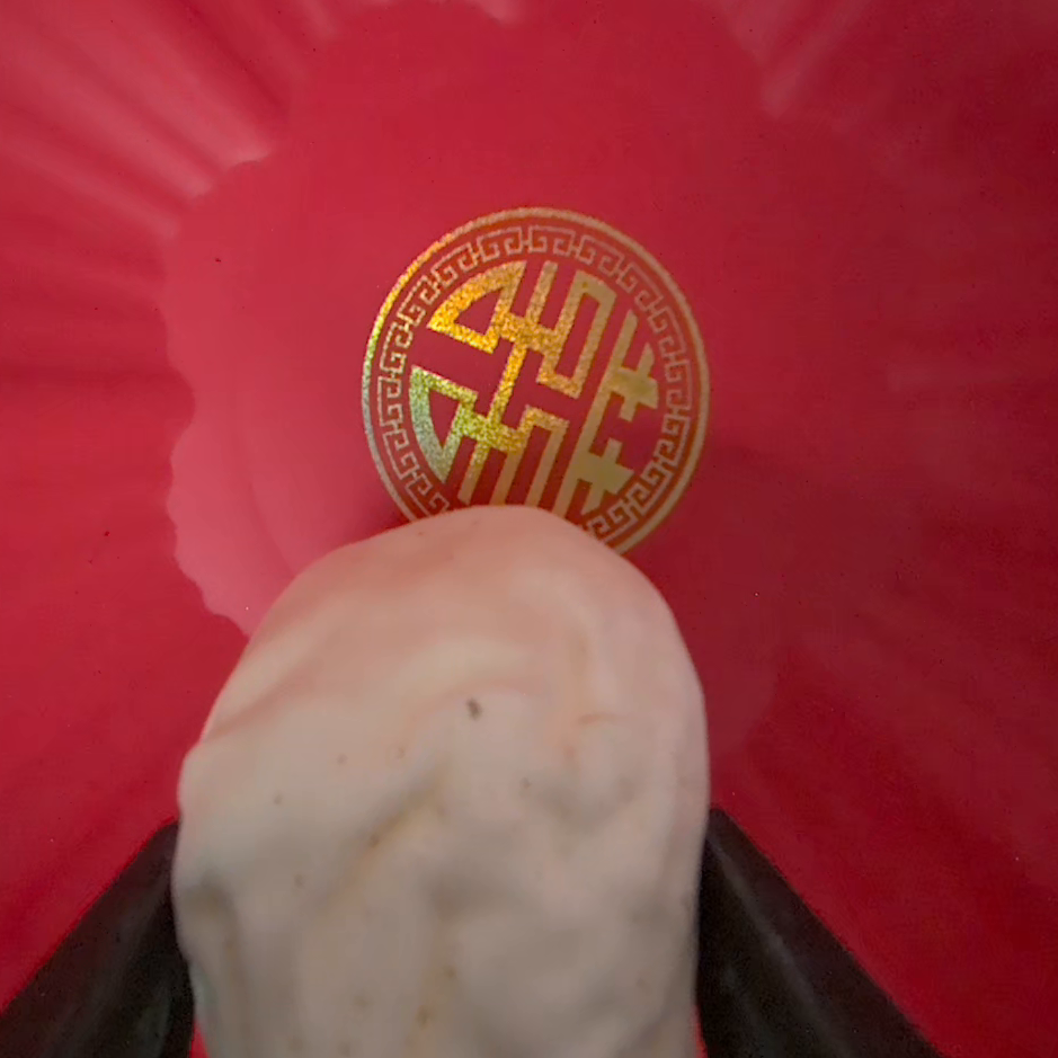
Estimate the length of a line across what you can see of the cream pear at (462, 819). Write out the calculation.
Physical size ≈ 5.6 cm
Endpoints: (181, 819), (707, 819)
Size in the image = 707 − 181 = 526 px
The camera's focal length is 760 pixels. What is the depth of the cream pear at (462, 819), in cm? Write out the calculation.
Depth = focal length × physical size ÷ size in the image = 760 × 5.6 ÷ 526 = 8.1 cm
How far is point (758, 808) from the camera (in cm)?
12.7
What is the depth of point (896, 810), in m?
0.119
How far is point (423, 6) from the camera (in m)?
0.133
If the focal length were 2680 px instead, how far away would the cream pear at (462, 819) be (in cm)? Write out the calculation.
Depth = focal length × physical size ÷ size in the image = 2680 × 5.6 ÷ 526 = 28.5 cm
